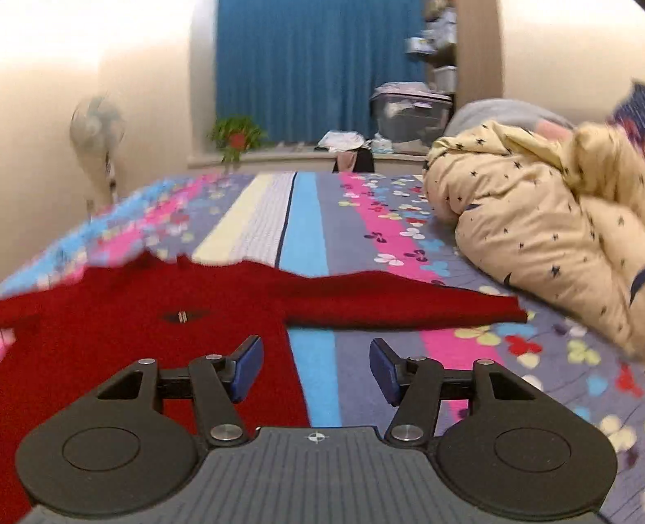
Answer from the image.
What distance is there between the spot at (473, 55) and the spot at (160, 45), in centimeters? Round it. 221
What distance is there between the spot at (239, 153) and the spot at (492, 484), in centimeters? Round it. 217
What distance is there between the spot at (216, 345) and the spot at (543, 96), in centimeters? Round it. 217
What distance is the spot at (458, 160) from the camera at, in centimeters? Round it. 66
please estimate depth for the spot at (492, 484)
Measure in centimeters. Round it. 4
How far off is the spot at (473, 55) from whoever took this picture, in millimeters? 1627
